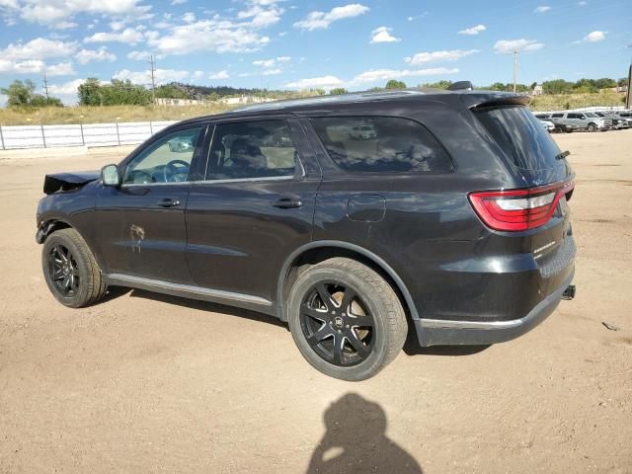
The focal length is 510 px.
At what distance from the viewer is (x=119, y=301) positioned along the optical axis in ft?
16.4

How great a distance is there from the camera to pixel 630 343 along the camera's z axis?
3.65m

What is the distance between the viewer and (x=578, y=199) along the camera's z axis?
9477 millimetres

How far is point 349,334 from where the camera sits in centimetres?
328

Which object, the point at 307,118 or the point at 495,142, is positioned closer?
the point at 495,142

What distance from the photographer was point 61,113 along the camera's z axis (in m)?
53.2

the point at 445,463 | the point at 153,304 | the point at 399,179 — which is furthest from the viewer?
the point at 153,304

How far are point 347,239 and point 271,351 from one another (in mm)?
1191

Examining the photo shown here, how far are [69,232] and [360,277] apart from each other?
3.05m

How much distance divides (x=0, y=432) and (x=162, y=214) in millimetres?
1809

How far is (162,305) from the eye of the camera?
4828mm

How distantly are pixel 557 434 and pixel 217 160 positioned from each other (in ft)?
9.26

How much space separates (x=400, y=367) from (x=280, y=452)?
3.72 ft

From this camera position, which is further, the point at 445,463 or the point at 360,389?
the point at 360,389

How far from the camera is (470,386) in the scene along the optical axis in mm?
3195

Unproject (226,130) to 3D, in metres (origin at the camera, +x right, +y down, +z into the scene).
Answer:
(-0.67, -0.80, 3.83)

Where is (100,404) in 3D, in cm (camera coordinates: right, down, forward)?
(-133, 103, 315)

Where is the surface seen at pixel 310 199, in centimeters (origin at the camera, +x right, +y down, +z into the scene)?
(-3, -24, 326)

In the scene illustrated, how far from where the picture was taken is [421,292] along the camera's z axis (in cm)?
296

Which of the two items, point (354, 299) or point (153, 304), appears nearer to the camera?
point (354, 299)

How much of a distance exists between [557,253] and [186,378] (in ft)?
8.29

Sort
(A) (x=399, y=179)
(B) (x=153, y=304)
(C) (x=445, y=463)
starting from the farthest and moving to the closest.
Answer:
(B) (x=153, y=304) → (A) (x=399, y=179) → (C) (x=445, y=463)

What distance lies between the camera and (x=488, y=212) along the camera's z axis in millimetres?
2723
